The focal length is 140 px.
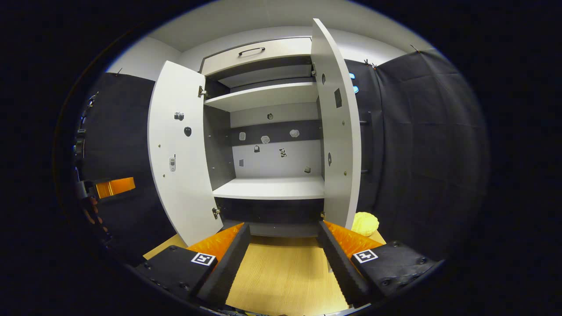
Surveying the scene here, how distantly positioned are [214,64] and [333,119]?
0.603 meters

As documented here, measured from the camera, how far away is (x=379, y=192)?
805 mm

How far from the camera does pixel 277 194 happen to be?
0.517 m

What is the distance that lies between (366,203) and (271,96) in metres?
0.976

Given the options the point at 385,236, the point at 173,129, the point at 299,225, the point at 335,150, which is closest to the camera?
the point at 335,150

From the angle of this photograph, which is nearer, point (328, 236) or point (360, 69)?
point (328, 236)

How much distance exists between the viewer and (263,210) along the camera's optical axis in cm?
71.9

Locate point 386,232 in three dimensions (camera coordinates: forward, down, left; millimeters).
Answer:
(730, 631, -818)

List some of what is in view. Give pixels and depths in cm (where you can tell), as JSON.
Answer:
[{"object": "bare shelves", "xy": [272, 186], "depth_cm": 61.0}, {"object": "dark handle", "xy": [252, 50]}]

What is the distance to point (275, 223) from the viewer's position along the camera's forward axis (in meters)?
0.597

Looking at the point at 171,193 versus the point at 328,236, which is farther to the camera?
the point at 171,193

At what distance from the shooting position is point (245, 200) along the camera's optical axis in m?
0.782

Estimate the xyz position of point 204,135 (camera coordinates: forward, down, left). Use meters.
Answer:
(0.537, -0.129, 0.338)

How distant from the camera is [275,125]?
726mm

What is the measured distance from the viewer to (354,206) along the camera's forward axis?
0.644ft

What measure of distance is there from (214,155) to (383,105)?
109.3cm

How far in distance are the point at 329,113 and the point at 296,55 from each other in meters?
0.352

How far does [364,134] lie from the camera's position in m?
0.760
